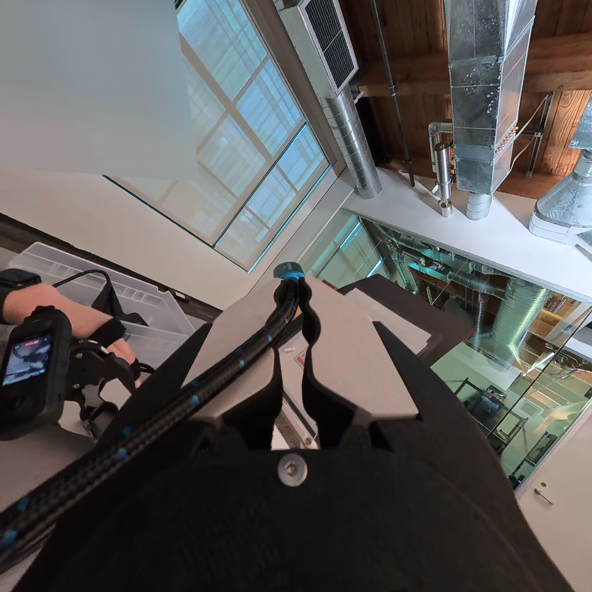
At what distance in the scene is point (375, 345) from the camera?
3.33 inches

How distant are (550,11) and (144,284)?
2874 mm

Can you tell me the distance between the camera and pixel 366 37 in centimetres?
248.0

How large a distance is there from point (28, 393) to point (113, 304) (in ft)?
1.18

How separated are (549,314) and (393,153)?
3220 millimetres

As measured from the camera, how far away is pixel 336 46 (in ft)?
6.75

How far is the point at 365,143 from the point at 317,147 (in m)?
0.85

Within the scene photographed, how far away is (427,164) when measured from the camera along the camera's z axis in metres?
3.25

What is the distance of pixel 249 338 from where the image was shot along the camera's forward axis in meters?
0.09

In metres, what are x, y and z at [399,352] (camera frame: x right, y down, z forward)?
(0.034, 0.018, 0.082)

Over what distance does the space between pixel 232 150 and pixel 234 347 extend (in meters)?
3.33

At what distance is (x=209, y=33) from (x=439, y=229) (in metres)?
2.98

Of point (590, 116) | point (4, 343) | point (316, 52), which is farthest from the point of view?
point (316, 52)

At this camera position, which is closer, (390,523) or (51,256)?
(390,523)

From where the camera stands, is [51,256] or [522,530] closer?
[522,530]

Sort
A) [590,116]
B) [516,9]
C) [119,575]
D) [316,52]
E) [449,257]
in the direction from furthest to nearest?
[449,257], [316,52], [590,116], [516,9], [119,575]

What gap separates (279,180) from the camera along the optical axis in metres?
3.41

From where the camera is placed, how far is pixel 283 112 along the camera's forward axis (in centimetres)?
299.9

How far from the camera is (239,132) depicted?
2.83 metres

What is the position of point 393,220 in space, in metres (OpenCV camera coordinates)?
(1.259, -0.979, 3.214)

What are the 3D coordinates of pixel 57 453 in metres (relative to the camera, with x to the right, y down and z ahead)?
(-0.288, 0.189, 0.304)

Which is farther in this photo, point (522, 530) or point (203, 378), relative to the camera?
point (203, 378)

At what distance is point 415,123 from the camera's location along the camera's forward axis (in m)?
2.97
